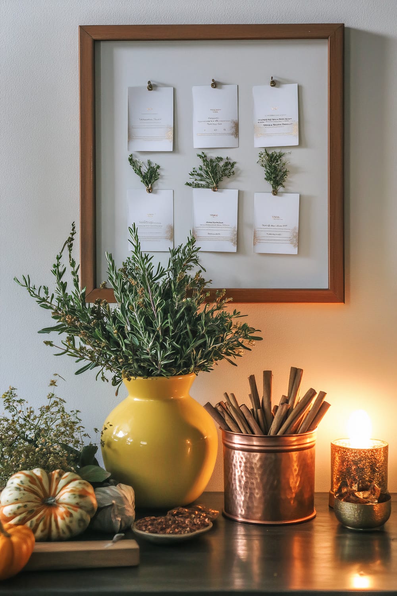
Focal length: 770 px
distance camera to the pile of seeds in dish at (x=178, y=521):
100.2 centimetres
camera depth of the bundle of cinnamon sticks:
108.9 centimetres
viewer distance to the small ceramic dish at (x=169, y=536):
96.5 centimetres
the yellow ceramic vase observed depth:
104.9 centimetres
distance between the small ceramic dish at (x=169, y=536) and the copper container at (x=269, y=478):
16.4 centimetres
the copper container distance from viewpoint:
104.1 centimetres
